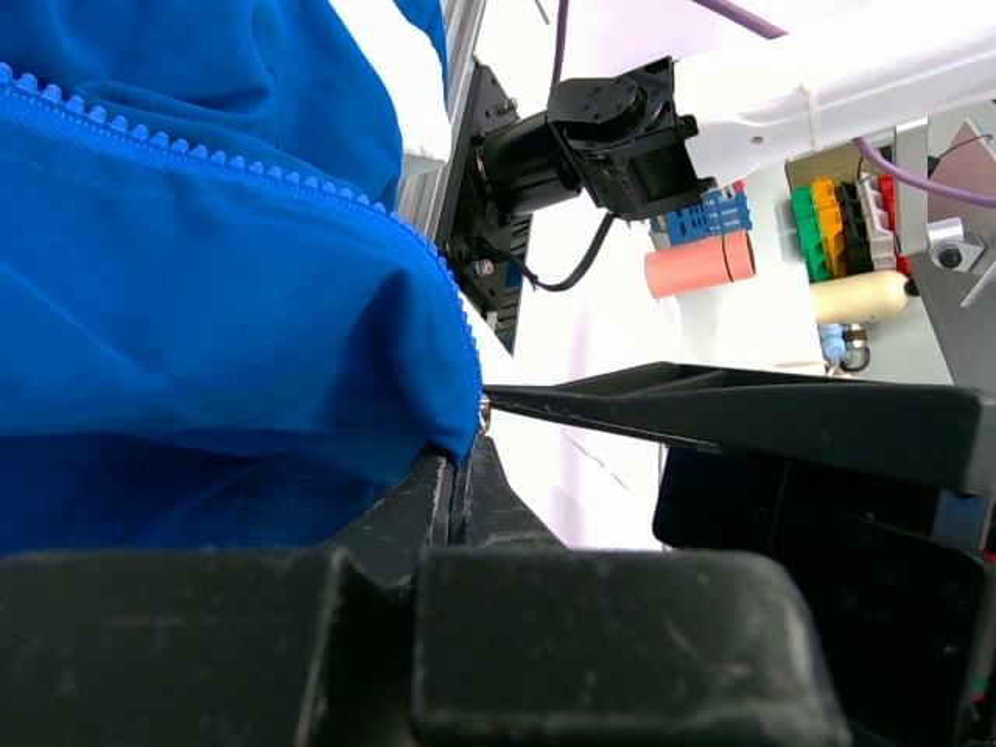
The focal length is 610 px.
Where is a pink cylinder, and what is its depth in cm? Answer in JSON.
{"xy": [718, 260], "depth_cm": 77.8}
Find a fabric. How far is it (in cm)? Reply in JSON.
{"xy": [220, 338], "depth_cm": 11.0}
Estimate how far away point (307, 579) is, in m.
0.037
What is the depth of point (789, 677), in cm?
3.0
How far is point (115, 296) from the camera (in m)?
0.104
